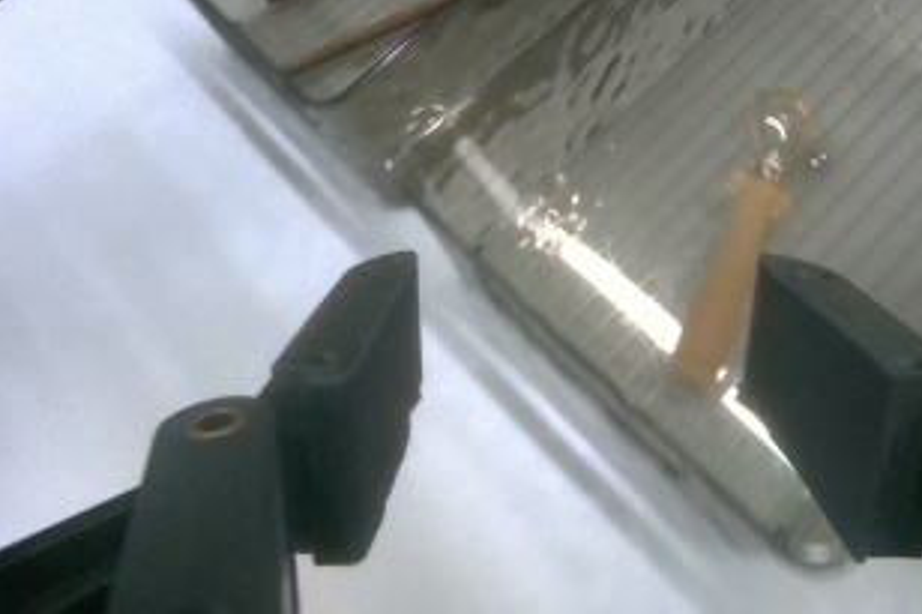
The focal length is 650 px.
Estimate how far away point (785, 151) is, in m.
0.257
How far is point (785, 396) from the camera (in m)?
0.091
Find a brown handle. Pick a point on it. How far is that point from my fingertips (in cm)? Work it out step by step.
Where the fingertips would meet: pixel (577, 292), depth ~ 11.2 cm
Brown handle: pixel (713, 327), depth ~ 22.9 cm
Ahead = object depth - fingertip depth = 22.9 - 11.2 = 11.7 cm
Right of the fingertips ~ 5.7 cm
Down from the fingertips ~ 1.9 cm
Distance = sqrt(ahead**2 + right**2 + down**2) = sqrt(11.7**2 + 5.7**2 + 1.9**2) = 13.2 cm
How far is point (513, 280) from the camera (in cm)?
25.5
